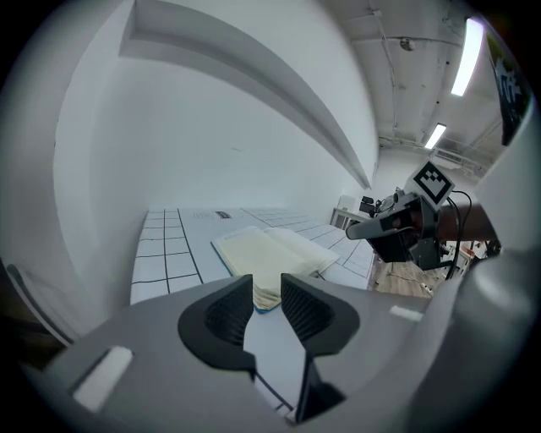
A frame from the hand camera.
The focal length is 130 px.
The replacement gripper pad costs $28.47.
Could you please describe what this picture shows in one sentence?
A wide-angle view from a gripper shows a pale, cream-coloured cloth-like item on a white surface marked with dark grid lines, with another gripper device on the right and a white wall behind.
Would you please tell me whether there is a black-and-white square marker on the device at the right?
Yes, there is.
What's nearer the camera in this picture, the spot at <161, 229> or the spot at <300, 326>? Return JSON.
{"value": "spot at <300, 326>"}
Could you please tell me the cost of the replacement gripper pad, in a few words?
It costs $28.47.
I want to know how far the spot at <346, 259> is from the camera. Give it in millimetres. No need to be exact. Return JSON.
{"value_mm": 316}
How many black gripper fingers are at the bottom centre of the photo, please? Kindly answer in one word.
Two
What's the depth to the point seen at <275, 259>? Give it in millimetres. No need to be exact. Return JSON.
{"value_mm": 245}
